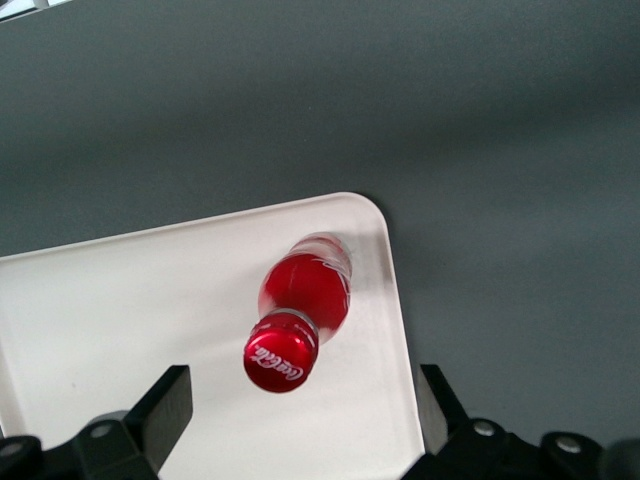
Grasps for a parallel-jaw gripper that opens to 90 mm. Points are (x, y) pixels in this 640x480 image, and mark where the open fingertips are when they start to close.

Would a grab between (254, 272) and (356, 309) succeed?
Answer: No

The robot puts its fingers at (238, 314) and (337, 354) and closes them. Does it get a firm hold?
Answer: Yes

